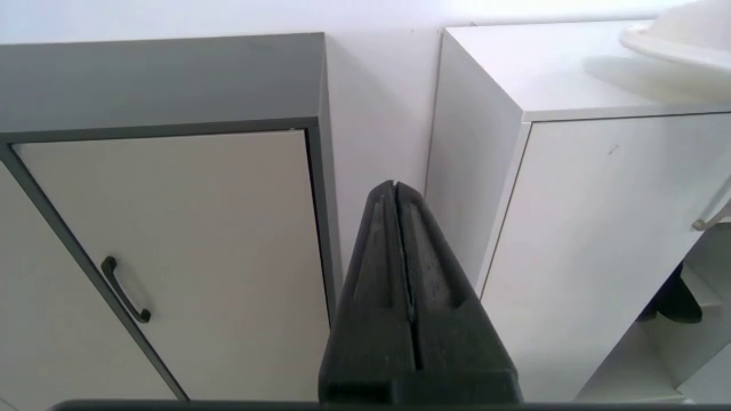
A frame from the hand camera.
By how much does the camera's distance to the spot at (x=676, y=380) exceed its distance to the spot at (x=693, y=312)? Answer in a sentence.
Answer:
Relative to the camera, the spot at (x=676, y=380) is deeper than the spot at (x=693, y=312) by 7.7 centimeters.
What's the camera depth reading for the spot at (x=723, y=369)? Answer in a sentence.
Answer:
The z-distance from the camera to the spot at (x=723, y=369) is 47.4 centimeters.
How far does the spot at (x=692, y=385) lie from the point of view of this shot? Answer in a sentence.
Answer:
In camera coordinates, the spot at (x=692, y=385) has a depth of 51.4 centimeters.
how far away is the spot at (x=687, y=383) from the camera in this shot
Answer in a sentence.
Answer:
The spot at (x=687, y=383) is at a depth of 52.3 centimeters.
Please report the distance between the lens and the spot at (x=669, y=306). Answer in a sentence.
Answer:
The depth of the spot at (x=669, y=306) is 47.1 centimeters.
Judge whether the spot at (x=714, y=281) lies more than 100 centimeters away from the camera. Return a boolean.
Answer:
False
